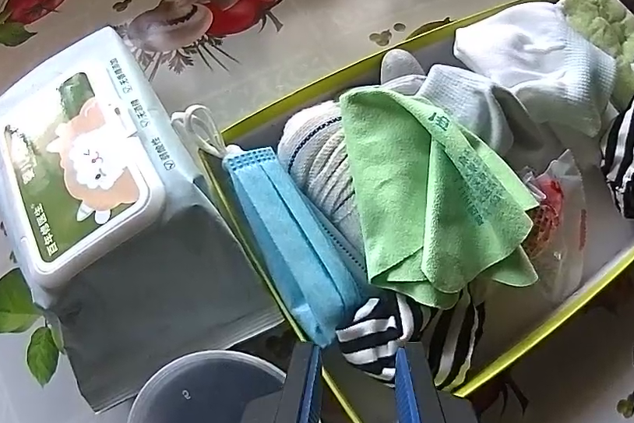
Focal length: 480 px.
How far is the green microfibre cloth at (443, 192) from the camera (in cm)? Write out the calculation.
Actual size ≈ 7.3 cm
Endpoints: (428, 102), (461, 289)
Apparent size = sqrt((461 - 428)^2 + (289 - 102)^2) = 190 px
Distance from the camera = focal length * actual size / apparent size = 480 * 7.3 / 190 = 18.4 cm
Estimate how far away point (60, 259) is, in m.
0.155
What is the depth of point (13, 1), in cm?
28.2
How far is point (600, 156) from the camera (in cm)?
22.7
